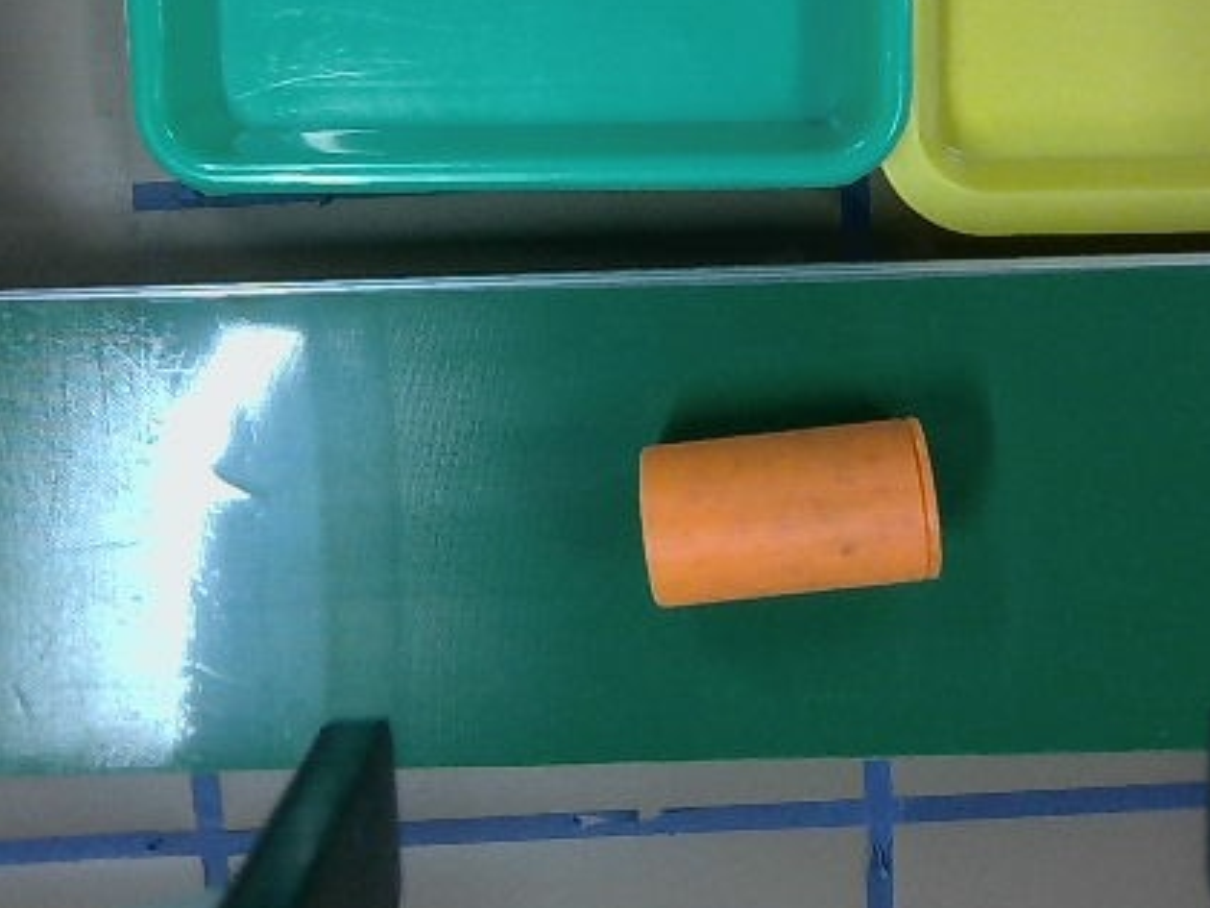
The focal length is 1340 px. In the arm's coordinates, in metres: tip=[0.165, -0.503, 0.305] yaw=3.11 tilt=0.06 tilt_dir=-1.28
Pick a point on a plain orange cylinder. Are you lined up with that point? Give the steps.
Plain orange cylinder: pixel (799, 511)
Going straight down, the gripper lands at: (753, 409)
Error right in the picture ≈ 0.012 m
Error up in the picture ≈ -0.025 m
Picture right, in the arm's axes = (cos(yaw), sin(yaw)) = (cos(3.11), sin(3.11)) = (-1.000, 0.032)
Picture up, in the arm's axes = (-sin(yaw), cos(yaw)) = (-0.032, -1.000)
Move = error right × picture right + error up × picture up = 0.012 × (-1.000, 0.032) + (-0.025) × (-0.032, -1.000) = (-0.011, 0.025) m
Target = tip + move = (0.165, -0.503) + (-0.011, 0.025) = (0.154, -0.478) m
Distance to move = √((-0.011)² + 0.025²) = 0.027 m
Lined up (within 0.02 m)? 0.027 ≥ 0.02, so no
